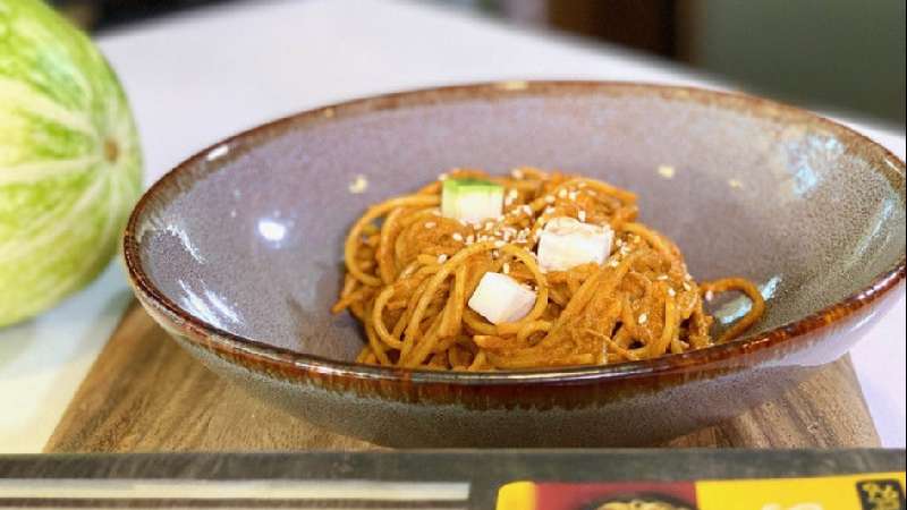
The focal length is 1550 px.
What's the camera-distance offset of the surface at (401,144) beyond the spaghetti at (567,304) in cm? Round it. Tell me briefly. My estimate is 8 cm.
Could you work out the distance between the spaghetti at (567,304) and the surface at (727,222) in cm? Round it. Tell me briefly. Around 8 cm, point to point.
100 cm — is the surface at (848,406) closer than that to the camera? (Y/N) Y
